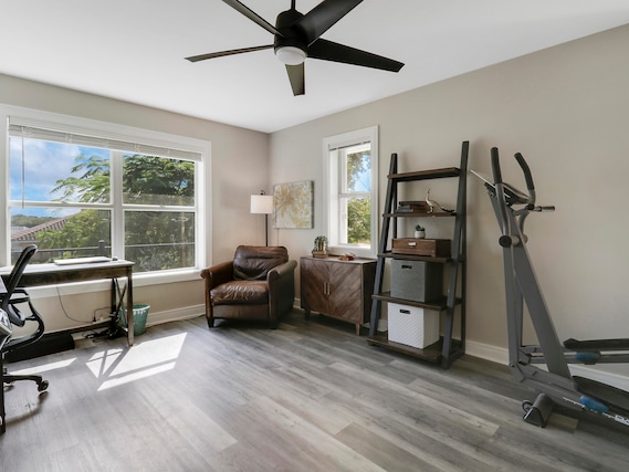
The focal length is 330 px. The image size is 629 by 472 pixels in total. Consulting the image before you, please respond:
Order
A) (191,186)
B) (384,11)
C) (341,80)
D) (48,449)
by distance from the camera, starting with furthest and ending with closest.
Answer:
(191,186), (341,80), (384,11), (48,449)

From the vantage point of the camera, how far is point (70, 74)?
118 inches

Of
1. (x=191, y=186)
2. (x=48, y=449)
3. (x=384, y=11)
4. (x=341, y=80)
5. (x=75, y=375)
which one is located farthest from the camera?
(x=191, y=186)

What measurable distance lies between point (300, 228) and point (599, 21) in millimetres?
3379

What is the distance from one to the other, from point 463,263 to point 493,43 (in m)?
1.75

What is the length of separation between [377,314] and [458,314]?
727 mm

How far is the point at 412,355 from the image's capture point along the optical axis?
9.14ft

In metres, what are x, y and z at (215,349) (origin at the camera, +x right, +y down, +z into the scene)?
(-0.92, 1.06, 3.13)

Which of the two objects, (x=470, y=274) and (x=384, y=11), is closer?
(x=384, y=11)

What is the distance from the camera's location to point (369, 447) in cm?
177

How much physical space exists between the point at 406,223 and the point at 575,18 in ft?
6.36

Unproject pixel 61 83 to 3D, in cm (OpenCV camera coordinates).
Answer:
(-240, -145, 320)

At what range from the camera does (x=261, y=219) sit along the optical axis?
16.4ft

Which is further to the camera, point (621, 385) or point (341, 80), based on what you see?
point (341, 80)

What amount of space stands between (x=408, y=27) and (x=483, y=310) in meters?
2.32

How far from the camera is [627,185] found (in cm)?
223

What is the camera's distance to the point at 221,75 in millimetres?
3024

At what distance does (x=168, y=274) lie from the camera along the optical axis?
4061 millimetres

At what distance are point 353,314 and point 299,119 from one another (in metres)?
2.54

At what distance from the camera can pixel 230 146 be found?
4588 millimetres

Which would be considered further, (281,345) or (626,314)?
(281,345)

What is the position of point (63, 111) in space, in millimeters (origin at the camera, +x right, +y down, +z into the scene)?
(-2447, -1219, 3299)

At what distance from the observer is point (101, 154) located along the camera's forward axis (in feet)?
11.9
